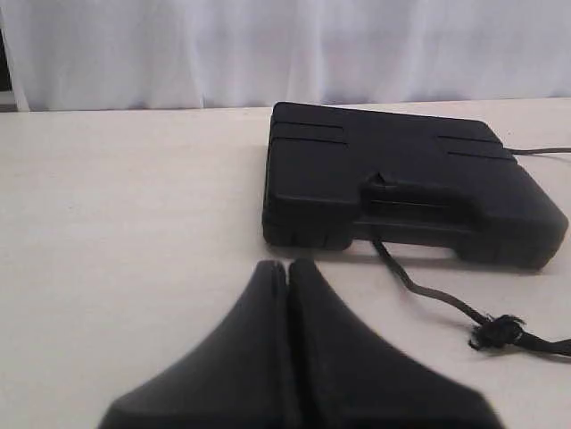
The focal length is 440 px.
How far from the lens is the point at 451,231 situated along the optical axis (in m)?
0.366

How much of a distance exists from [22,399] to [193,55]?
1.516 ft

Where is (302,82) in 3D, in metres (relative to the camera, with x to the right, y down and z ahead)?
(0.028, -0.172, 0.676)

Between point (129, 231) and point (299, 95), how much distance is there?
375 mm

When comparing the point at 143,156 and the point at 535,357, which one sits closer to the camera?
the point at 535,357

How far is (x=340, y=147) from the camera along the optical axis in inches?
17.14

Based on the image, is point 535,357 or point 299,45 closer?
point 535,357

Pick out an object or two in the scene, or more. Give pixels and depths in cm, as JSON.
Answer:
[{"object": "case", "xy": [401, 179], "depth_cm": 39.8}, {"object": "knot", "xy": [500, 331], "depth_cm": 32.9}]

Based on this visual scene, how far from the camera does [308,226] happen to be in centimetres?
37.6

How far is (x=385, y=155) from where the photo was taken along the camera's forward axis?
0.430 metres

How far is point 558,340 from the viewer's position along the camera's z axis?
34.2 cm

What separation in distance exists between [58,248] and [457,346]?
0.338 metres

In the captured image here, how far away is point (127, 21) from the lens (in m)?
0.565

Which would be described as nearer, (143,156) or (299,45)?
(143,156)

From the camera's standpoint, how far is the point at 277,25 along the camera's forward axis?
2.014 ft

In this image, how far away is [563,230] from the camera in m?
0.377

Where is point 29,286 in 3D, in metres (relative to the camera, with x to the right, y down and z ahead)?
(-0.201, 0.073, 0.351)

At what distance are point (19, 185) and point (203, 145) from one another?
0.208 metres
